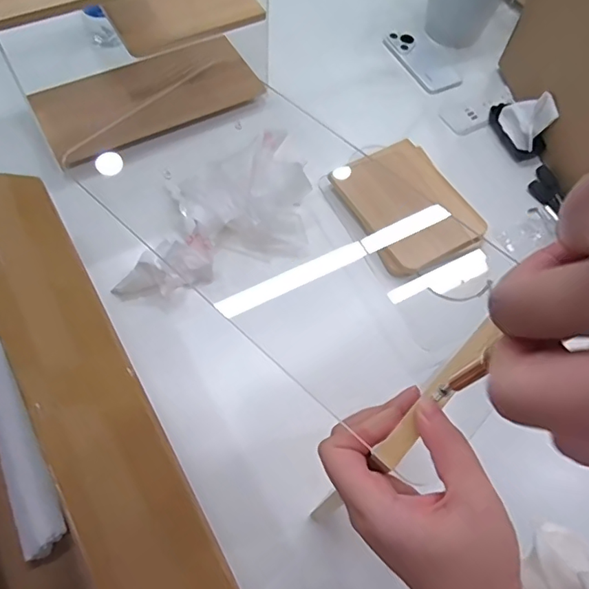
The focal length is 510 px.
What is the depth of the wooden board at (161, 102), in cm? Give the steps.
Opposite edges: (43, 133), (243, 60)
Physical size ≈ 32.0 cm
Apparent size = √((243 − 43)² + (133 − 60)²) = 213 px
Depth = focal length × physical size / apparent size = 510 × 32.0 / 213 = 76.6 cm
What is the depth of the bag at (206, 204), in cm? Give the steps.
Opposite edges: (111, 293), (310, 183)
Physical size ≈ 29.9 cm
Apparent size = √((310 − 111)² + (293 − 183)²) = 227 px
Depth = focal length × physical size / apparent size = 510 × 29.9 / 227 = 67.2 cm
